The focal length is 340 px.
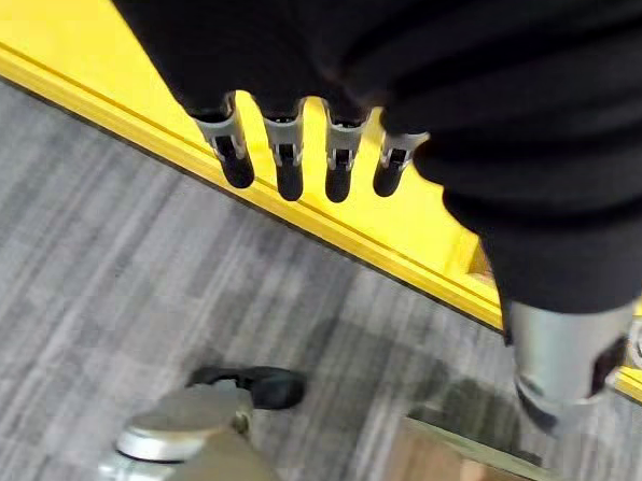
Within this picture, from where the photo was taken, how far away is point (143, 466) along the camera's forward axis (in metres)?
0.221

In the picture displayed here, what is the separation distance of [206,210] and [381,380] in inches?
17.50

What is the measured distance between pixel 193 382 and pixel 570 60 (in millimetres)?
607

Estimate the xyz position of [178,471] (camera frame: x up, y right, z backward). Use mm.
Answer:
(-146, -90, -205)

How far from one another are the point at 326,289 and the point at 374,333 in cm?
12.4

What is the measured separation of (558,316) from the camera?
7.0 centimetres

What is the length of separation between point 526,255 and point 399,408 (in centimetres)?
64.4

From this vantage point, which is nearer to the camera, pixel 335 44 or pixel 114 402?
pixel 335 44

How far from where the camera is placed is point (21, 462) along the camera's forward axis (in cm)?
46.4

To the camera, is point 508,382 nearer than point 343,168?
No

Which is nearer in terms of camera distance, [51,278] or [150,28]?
[150,28]

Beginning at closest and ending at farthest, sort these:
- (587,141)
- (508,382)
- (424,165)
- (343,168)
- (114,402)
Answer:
1. (587,141)
2. (424,165)
3. (343,168)
4. (114,402)
5. (508,382)

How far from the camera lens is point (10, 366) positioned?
19.08 inches

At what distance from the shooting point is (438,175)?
0.063m

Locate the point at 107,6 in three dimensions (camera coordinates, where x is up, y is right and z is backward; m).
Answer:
(0.269, -0.247, -0.411)

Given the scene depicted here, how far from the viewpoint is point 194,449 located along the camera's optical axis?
0.229 meters

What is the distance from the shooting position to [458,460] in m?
0.473

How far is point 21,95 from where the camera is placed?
1.807 ft

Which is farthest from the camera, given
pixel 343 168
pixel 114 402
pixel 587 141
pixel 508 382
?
pixel 508 382

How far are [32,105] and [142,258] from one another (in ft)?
0.956

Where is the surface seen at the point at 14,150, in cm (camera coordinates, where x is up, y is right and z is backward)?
(13.8, -46.9, -53.5)

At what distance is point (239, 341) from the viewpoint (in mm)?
568

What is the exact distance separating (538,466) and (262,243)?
72.6 centimetres
